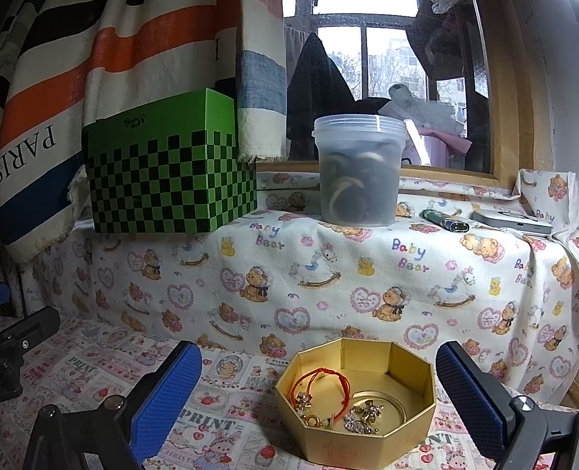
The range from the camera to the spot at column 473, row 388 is 6.5 cm.
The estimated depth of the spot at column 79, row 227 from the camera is 32.7 cm.
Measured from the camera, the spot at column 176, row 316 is 30.6 cm away.
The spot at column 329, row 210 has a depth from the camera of 26.8 cm.
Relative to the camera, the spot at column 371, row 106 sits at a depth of 44.8 cm.
